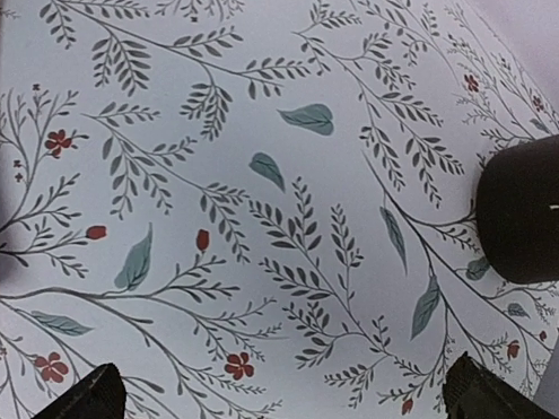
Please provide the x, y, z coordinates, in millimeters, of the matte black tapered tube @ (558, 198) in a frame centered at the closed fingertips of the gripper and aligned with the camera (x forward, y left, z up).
[75, -147, 48]
